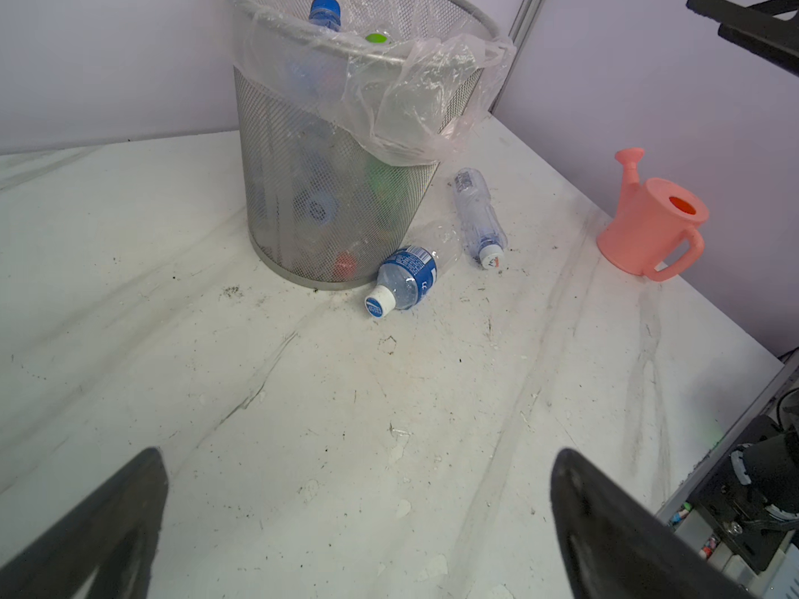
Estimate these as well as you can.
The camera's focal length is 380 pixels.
Operator: Question for the scene: gripper goes 20 cm ahead in its facing direction — is the white-capped bottle at pixel <419, 263> still beyond it? Return a boolean.
Robot: True
Operator: State the lateral offset of the white-capped bottle at pixel <419, 263> with respect to the gripper tips. Reply in plain English.
Robot: Looks like 7.3 cm to the right.
